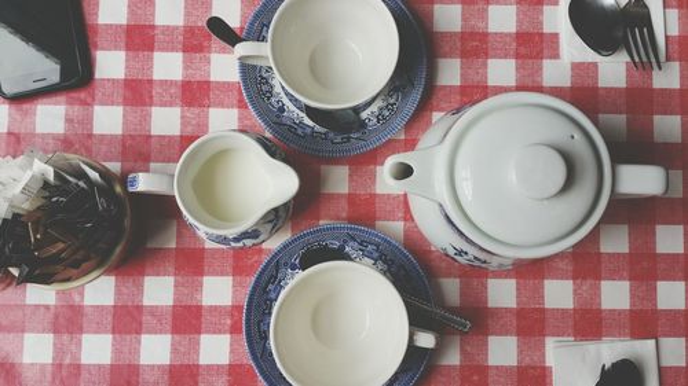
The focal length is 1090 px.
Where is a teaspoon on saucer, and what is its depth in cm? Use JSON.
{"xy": [409, 300], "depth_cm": 86.2}
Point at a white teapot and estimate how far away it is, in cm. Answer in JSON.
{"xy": [513, 180], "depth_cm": 73.9}
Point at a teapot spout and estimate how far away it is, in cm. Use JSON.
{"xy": [413, 172], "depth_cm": 77.3}
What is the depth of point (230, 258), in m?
0.88
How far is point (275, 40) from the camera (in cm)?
83.6
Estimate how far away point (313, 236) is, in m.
0.87
